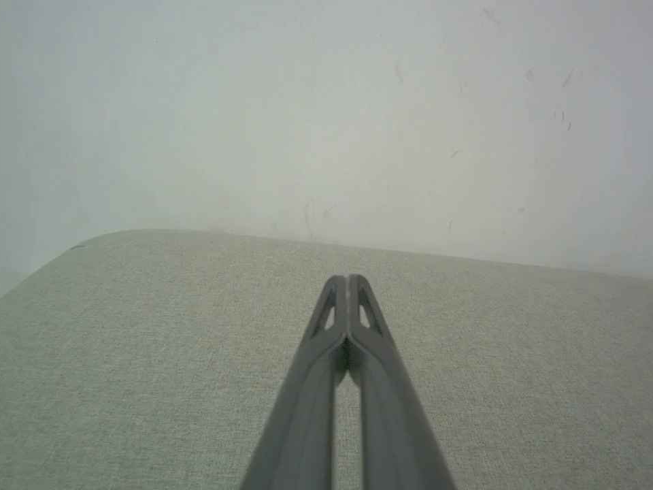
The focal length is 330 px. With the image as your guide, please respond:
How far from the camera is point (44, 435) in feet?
0.68

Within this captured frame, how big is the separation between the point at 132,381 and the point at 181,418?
0.05m

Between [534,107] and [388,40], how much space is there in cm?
25.6

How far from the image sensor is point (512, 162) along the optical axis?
21.19 inches

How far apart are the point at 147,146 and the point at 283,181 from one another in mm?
221

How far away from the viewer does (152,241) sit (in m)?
0.44

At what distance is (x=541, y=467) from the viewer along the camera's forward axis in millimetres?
193

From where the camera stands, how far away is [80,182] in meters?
0.59

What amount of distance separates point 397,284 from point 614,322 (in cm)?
24.2

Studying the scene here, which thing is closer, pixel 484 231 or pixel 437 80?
pixel 437 80

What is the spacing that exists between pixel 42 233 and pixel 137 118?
0.31 m

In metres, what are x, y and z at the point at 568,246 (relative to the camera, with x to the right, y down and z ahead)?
(0.477, 0.005, 0.614)

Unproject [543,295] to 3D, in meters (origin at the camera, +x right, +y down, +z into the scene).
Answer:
(0.256, 0.061, 0.374)

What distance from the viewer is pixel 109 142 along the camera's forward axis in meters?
0.56

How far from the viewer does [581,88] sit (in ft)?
1.55

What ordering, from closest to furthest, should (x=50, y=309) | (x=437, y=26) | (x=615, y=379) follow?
(x=615, y=379), (x=50, y=309), (x=437, y=26)

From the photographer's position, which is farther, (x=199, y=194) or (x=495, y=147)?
(x=199, y=194)

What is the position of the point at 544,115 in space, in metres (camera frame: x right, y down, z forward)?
(0.350, -0.209, 0.498)

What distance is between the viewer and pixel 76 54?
491 millimetres

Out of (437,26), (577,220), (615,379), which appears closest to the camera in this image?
(615,379)

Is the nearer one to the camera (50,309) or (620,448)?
(620,448)

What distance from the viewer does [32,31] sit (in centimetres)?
47.7

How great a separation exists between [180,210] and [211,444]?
19.07 inches
